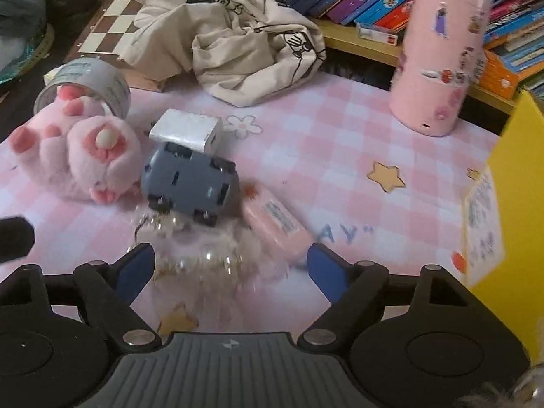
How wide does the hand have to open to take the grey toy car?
Roughly 38 mm.
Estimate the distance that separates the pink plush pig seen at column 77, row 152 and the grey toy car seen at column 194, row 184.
Roughly 83 mm.
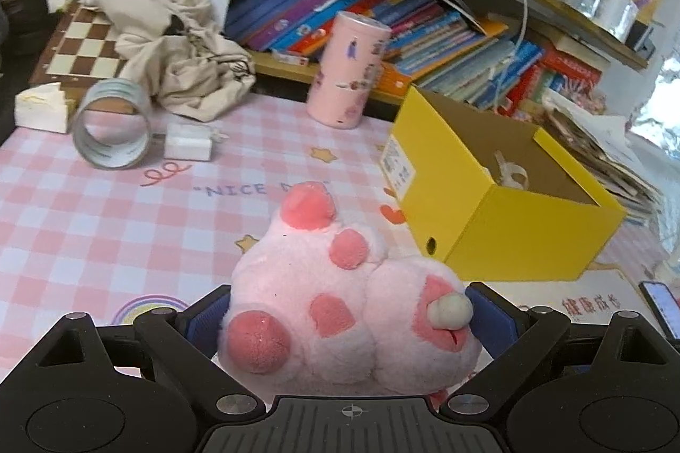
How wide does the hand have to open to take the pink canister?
Roughly 84 mm.
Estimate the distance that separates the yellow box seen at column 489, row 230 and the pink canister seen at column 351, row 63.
Roughly 306 mm.
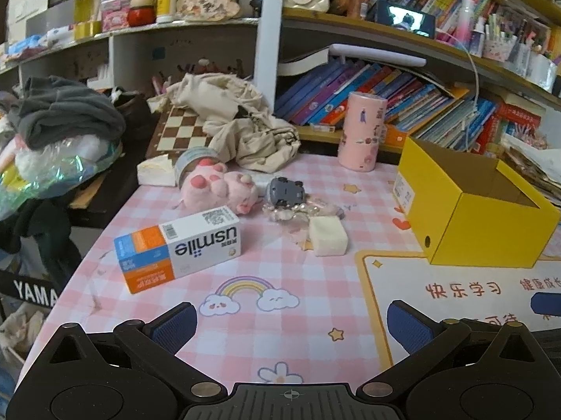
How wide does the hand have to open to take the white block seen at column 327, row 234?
Roughly 48 mm.
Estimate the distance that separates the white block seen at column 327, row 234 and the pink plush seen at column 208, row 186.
Roughly 168 mm.
